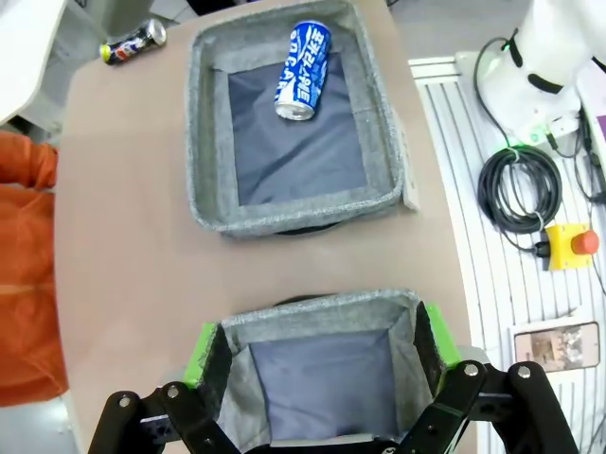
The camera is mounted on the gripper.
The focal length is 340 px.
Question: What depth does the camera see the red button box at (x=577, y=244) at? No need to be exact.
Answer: 41 centimetres.

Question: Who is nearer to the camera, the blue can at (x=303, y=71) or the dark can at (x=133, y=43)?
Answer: The blue can.

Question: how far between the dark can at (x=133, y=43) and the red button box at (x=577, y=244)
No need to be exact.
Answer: 78 centimetres.

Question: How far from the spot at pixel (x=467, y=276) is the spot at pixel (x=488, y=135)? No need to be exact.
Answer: 25 centimetres.

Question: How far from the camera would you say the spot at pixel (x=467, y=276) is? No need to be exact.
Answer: 51 centimetres.

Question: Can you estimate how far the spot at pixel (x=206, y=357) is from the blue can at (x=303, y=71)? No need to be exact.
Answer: 37 centimetres.

